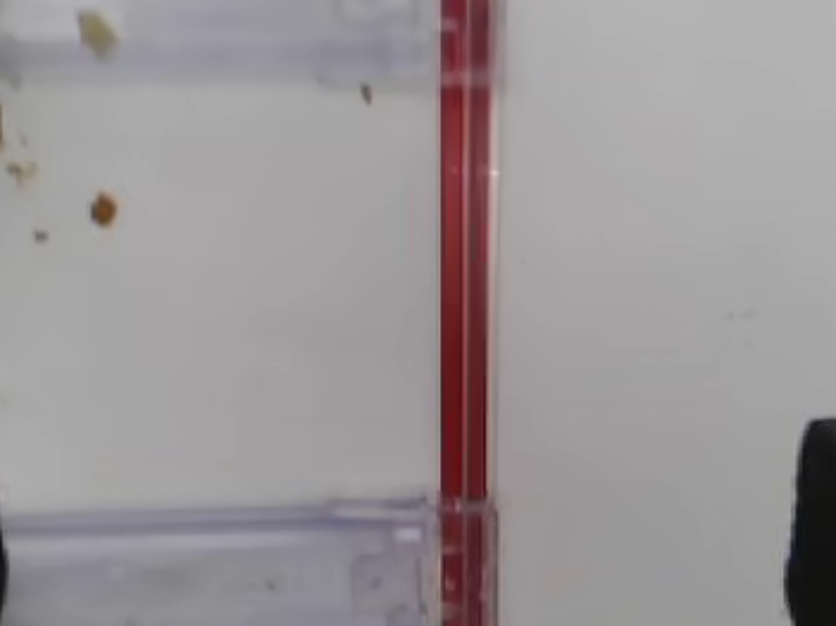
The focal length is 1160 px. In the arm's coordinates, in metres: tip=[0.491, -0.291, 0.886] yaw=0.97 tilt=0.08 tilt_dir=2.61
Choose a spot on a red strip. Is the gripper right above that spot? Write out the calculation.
Red strip: at (463, 127)
Going straight down, the gripper lands at: (395, 175)
Error right in the picture ≈ 0.013 m
Error up in the picture ≈ 0.010 m
Picture right, in the arm's axes = (cos(yaw), sin(yaw)) = (cos(0.97), sin(0.97)) = (0.565, 0.825)
Picture up, in the arm's axes = (-sin(yaw), cos(yaw)) = (-0.825, 0.565)
Move = error right × picture right + error up × picture up = 0.013 × (0.565, 0.825) + 0.010 × (-0.825, 0.565) = (-0.001, 0.016) m
Goal = tip + move = (0.491, -0.291) + (-0.001, 0.016) = (0.490, -0.275) m
Length of the move = √((-0.001)² + 0.016²) = 0.016 m
Lined up (within 0.02 m)? 0.016 < 0.02, so yes
